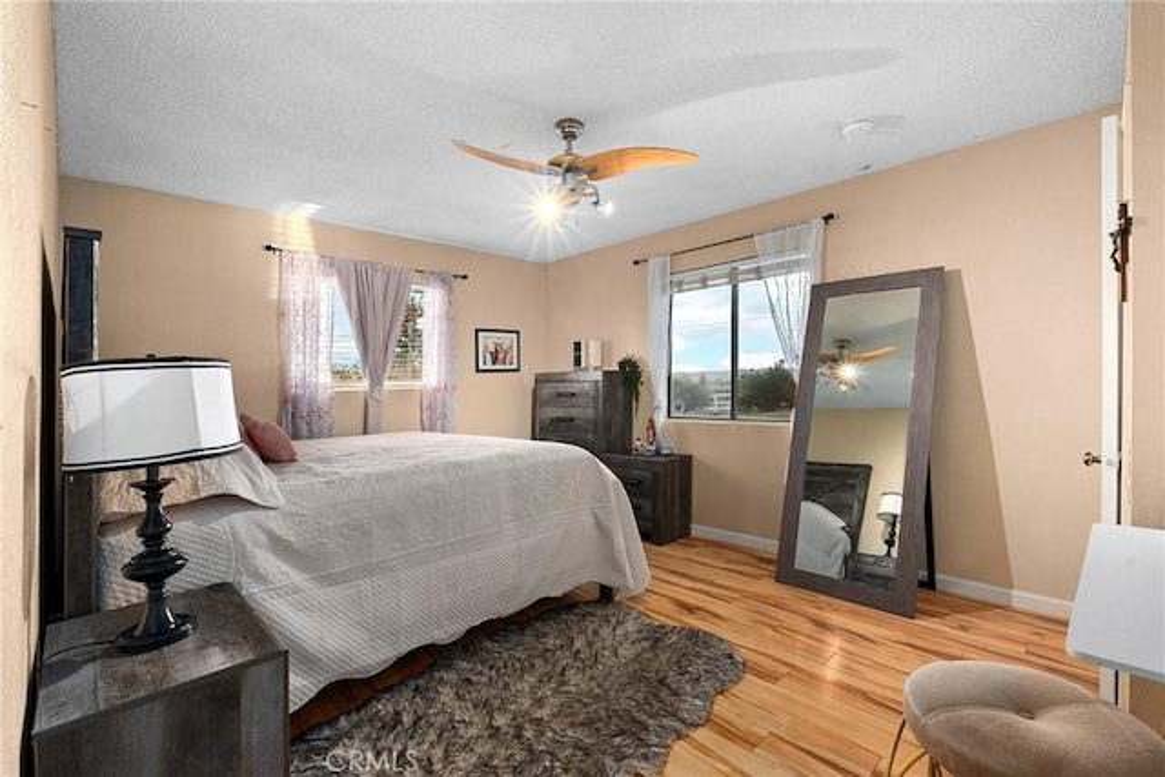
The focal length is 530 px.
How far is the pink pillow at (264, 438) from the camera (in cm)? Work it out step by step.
Endpoints: (241, 413), (291, 462)
Physical size ≈ 35.2 cm
Size in pixels = √((291 − 241)² + (462 − 413)²) = 70 px
Depth = focal length × physical size / size in pixels = 530 × 35.2 / 70 = 266.5 cm
